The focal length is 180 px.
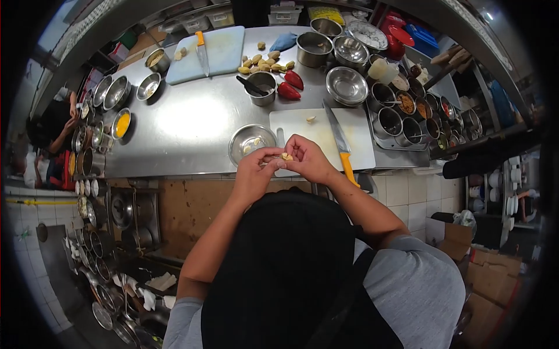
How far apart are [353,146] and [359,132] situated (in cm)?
7.2

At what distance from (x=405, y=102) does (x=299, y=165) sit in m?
0.625

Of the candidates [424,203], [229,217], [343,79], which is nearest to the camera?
[229,217]

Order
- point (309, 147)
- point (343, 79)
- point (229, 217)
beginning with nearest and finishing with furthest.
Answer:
point (229, 217) → point (309, 147) → point (343, 79)

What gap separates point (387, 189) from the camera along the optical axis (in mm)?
1500

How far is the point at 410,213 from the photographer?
1.474 metres

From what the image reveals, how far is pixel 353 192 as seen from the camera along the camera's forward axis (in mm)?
409

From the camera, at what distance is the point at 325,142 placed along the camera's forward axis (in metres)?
0.655

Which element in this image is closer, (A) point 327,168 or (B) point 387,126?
(A) point 327,168

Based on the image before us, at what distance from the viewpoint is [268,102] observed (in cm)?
67.8

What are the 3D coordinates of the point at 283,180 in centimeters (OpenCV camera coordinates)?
(3.1, 4.4, 145.5)

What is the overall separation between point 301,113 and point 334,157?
20.9 centimetres

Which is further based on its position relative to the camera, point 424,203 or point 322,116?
point 424,203

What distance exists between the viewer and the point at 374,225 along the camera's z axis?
369 mm

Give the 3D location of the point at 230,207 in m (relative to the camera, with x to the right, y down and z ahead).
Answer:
(-0.104, 0.068, 0.368)

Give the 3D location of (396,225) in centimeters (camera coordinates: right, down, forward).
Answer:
(28.6, 12.3, 36.0)

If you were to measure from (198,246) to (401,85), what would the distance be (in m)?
0.984

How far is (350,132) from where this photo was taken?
0.653m

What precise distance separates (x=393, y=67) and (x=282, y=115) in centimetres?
50.7

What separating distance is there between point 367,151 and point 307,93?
1.113 feet

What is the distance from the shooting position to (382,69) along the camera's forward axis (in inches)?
21.48

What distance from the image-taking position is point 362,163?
25.67 inches
